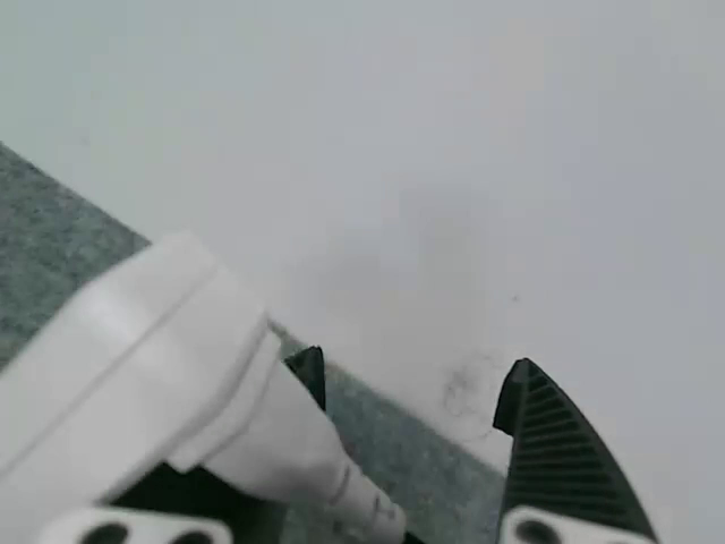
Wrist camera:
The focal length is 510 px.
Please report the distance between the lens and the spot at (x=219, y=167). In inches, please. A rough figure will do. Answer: 14 in
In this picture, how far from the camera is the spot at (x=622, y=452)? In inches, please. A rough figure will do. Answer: 13 in
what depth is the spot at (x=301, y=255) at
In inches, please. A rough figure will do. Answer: 13 in
